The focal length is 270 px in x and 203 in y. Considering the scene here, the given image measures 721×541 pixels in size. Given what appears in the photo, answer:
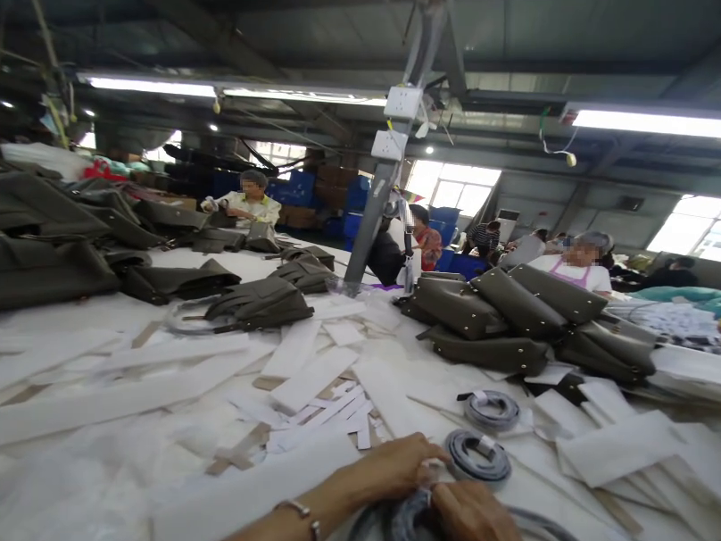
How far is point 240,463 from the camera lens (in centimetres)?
38.9

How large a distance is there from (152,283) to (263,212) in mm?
1737

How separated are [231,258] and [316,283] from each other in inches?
22.70

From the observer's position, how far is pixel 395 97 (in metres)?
0.71

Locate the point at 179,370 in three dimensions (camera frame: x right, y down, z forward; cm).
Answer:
(-33.6, 25.0, 55.9)

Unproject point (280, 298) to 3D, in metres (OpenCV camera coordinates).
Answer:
(-0.200, 0.096, 0.740)

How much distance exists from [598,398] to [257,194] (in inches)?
100.09

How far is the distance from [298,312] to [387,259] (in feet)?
1.11

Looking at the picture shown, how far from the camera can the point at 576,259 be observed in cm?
162.3

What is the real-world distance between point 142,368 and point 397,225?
31.24 inches

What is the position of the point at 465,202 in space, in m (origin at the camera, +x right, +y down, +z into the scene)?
(2.970, -2.502, 7.354)

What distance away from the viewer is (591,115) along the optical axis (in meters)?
0.92

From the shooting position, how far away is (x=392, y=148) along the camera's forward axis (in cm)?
75.7

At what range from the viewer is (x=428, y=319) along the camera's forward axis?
0.82 m

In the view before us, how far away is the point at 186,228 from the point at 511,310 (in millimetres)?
1533

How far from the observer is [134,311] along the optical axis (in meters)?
0.79

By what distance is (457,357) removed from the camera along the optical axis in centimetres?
68.1

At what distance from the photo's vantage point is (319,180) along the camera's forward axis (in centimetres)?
761.6
